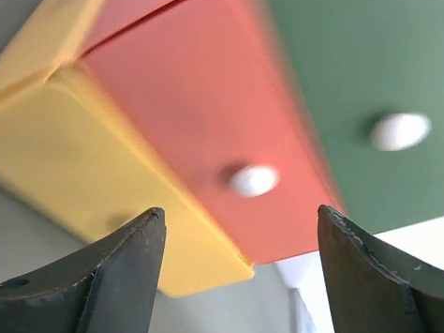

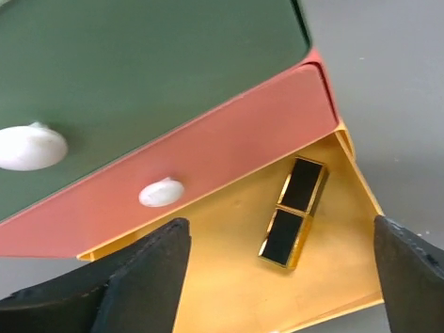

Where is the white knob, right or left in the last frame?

Left.

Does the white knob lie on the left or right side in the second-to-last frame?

Right.

